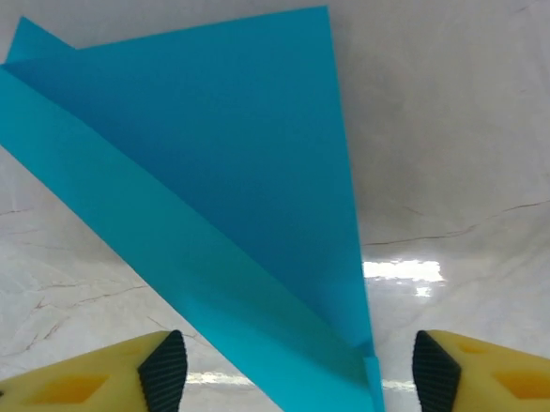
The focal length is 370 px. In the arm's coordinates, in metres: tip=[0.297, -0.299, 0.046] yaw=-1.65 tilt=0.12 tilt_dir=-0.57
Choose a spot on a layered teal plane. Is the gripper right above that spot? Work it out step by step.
Layered teal plane: pixel (216, 172)
Where the gripper would land: (295, 319)
Error right in the picture ≈ -0.019 m
Error up in the picture ≈ 0.042 m
Picture right, in the arm's axes = (cos(yaw), sin(yaw)) = (cos(-1.65), sin(-1.65)) = (-0.079, -0.997)
Picture up, in the arm's axes = (-sin(yaw), cos(yaw)) = (0.997, -0.079)
Move = error right × picture right + error up × picture up = -0.019 × (-0.079, -0.997) + 0.042 × (0.997, -0.079) = (0.043, 0.016) m
New position = tip + move = (0.297, -0.299) + (0.043, 0.016) = (0.340, -0.283) m
Distance to move = √(0.043² + 0.016²) = 0.046 m
Lined up (within 0.02 m)? 0.046 ≥ 0.02, so no
